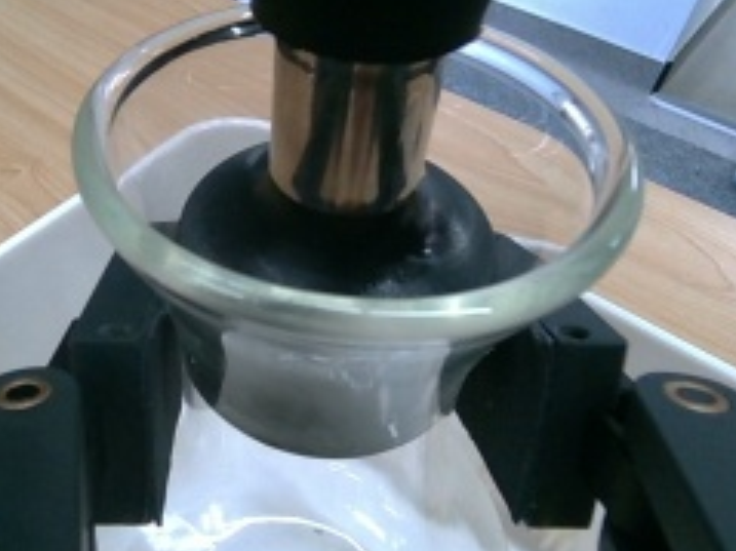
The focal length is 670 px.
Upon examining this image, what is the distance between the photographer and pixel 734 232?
333mm

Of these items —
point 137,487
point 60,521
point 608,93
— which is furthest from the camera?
point 608,93

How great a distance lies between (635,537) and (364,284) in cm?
3.8

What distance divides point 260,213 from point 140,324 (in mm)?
18

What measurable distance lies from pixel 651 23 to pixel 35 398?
1632 mm

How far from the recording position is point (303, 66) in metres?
0.057

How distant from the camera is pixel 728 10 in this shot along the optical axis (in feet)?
6.036

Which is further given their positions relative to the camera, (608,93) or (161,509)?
(608,93)

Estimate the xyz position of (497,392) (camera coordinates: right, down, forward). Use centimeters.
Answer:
(1.6, 1.5, 8.9)

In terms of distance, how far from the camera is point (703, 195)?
4.376 ft

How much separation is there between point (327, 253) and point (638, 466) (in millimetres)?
37

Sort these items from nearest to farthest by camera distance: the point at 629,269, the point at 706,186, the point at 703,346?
the point at 703,346 < the point at 629,269 < the point at 706,186

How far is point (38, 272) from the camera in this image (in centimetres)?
15.9

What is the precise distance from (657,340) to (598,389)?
9.0cm

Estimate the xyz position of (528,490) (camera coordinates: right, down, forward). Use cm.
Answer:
(1.8, 2.5, 8.3)

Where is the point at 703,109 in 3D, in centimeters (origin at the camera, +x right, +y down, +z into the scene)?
(69.0, -35.2, 151.5)

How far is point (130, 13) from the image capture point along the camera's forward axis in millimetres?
403

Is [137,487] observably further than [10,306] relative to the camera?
No

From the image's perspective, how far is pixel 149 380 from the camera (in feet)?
0.233

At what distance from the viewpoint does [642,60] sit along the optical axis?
152.1cm

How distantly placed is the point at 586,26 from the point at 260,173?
5.362ft

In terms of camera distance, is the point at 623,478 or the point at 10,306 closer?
the point at 623,478

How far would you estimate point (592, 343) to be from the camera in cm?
7.7
